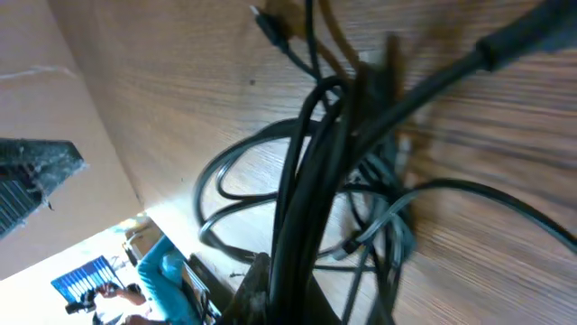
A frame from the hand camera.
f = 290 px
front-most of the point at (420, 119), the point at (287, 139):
point at (420, 119)
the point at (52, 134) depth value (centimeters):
65
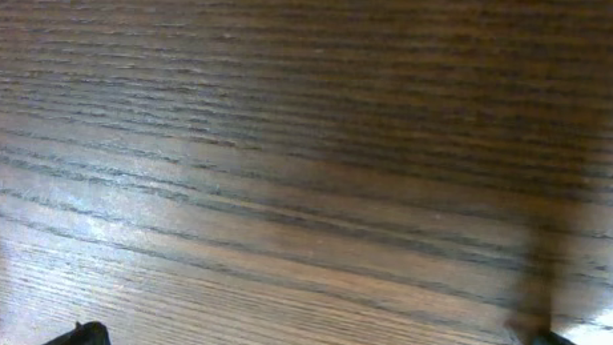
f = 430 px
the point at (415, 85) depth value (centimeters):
8
